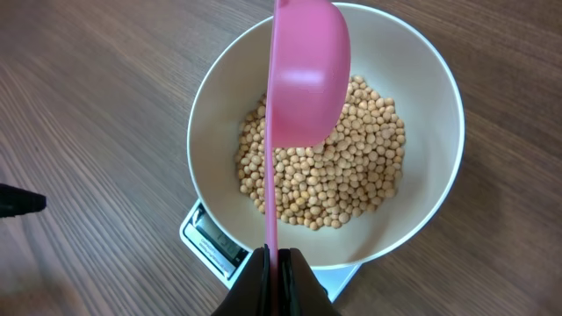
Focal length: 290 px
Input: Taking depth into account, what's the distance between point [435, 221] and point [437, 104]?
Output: about 4.4 inches
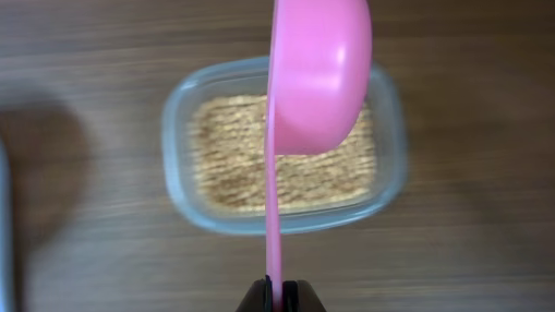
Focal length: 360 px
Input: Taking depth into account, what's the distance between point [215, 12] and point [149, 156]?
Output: about 5.7 inches
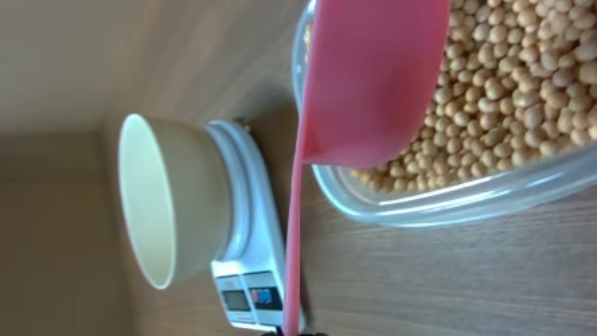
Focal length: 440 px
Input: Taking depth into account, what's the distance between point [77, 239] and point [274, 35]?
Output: about 36.1 inches
